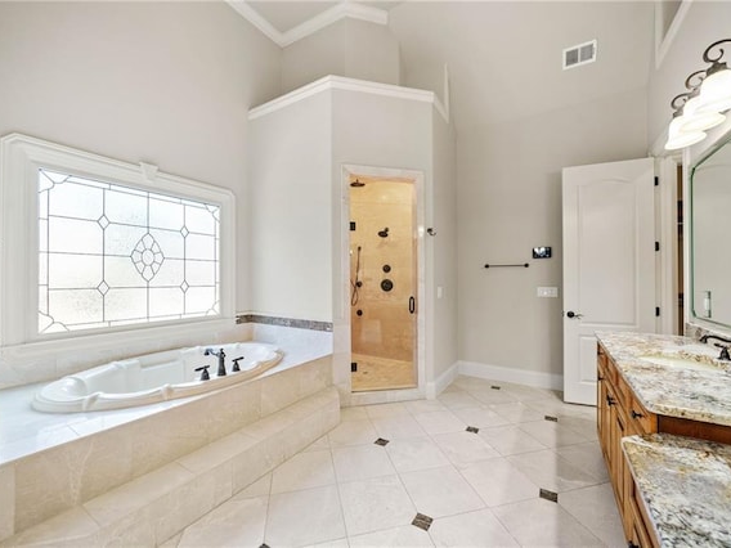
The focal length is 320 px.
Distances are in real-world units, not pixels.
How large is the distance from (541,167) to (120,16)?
3906mm

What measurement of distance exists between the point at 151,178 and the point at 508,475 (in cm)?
332

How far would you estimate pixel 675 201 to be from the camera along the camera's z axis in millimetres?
2535

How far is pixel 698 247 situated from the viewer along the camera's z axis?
202 cm

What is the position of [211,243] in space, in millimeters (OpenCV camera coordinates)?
(-1464, -288, 3126)

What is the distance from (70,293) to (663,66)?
483 centimetres

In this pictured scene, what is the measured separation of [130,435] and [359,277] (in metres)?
3.34

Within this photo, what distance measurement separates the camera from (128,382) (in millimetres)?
2340

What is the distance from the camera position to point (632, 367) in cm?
147

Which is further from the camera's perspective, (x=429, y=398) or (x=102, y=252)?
(x=429, y=398)

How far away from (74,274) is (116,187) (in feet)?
2.28

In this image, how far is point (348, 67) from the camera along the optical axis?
3306mm

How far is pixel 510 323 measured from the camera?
3.56 metres

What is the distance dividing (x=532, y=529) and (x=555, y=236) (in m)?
2.70

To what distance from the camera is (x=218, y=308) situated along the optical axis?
3154 mm

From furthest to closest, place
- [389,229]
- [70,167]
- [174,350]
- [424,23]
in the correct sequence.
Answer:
1. [389,229]
2. [424,23]
3. [174,350]
4. [70,167]

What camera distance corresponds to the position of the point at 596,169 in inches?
113

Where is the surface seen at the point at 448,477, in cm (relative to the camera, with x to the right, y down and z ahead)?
(51, 125, 194)

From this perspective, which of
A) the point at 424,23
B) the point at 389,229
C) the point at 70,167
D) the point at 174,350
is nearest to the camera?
the point at 70,167

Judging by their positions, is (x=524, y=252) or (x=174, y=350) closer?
(x=174, y=350)

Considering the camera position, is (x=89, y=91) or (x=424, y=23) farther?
(x=424, y=23)

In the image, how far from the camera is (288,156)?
3.09 meters

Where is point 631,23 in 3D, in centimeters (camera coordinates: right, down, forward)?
(230, -216, 268)
